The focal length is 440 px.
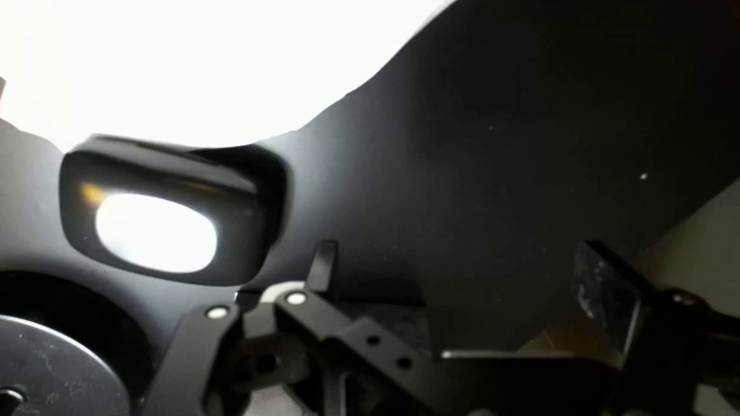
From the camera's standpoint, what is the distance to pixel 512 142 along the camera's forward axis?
0.681 feet

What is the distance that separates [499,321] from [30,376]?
0.839 ft

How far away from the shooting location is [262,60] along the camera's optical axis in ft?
0.583

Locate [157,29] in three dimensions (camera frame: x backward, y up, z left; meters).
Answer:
(-0.168, 0.068, 0.081)

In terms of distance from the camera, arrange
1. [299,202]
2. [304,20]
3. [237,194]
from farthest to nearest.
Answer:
[299,202]
[237,194]
[304,20]

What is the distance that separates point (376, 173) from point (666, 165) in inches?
5.64

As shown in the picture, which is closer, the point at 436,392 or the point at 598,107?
the point at 436,392

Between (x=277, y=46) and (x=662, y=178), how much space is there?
195 mm

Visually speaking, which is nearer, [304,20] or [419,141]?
[304,20]

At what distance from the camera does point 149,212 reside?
185 mm

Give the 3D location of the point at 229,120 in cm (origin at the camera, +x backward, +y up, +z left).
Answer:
(-18.9, 3.8, 6.1)

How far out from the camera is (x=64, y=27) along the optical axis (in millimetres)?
165

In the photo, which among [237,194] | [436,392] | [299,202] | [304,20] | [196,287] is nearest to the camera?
[436,392]

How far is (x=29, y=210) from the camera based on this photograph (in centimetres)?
21.3

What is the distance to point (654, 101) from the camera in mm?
201

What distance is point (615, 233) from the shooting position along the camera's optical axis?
0.235m

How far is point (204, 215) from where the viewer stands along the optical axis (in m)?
0.187

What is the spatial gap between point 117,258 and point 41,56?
86 mm

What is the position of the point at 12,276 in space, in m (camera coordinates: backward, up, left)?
(-0.229, -0.036, 0.186)

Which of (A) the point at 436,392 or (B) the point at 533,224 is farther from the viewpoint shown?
(B) the point at 533,224

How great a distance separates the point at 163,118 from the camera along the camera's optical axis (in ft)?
0.612

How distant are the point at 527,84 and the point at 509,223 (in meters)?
0.072

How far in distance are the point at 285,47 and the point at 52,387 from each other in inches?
8.41
